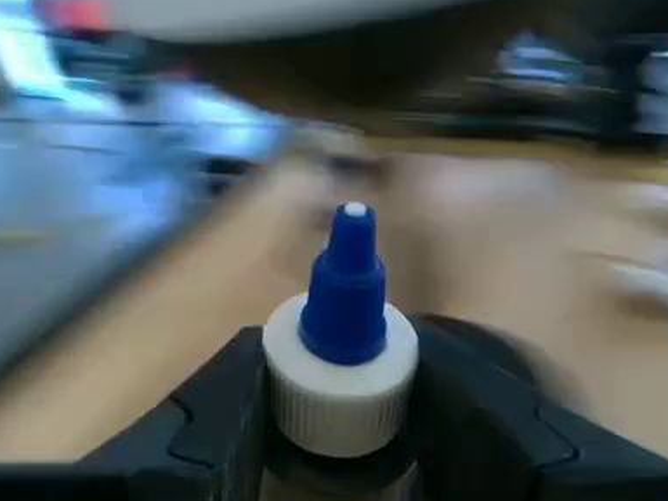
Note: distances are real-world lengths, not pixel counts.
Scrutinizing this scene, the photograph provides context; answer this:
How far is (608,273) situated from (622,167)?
0.17 m

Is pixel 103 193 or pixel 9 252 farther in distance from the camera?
pixel 103 193

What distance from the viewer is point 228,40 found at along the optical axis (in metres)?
0.17

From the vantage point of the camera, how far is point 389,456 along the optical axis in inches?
3.85

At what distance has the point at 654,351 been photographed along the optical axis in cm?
36.0

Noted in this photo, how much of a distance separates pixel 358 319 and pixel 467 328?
0.28 metres

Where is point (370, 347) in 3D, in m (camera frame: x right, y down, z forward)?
(0.005, 0.015, 0.091)

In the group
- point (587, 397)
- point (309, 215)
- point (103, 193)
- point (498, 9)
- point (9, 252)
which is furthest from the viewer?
point (103, 193)

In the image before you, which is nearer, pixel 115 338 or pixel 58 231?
pixel 115 338

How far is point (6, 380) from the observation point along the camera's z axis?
0.41 meters

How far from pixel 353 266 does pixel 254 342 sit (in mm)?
23

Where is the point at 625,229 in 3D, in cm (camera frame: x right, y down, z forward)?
(22.7, -1.6, 46.8)

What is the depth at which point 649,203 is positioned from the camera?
0.49 m

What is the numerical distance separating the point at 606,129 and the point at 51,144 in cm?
368.7

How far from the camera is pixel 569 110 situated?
604 millimetres

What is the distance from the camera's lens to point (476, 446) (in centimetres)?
7.4

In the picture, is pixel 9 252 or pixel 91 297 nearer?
pixel 91 297

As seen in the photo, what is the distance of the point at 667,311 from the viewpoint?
386 mm

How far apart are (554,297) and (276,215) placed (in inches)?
10.85

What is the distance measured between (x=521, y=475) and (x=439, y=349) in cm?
3.2

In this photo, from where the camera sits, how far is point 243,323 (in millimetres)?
434

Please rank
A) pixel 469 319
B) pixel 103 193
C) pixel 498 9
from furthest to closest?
pixel 103 193
pixel 469 319
pixel 498 9

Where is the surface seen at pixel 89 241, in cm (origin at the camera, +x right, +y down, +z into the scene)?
(-109.0, -3.8, 239.6)
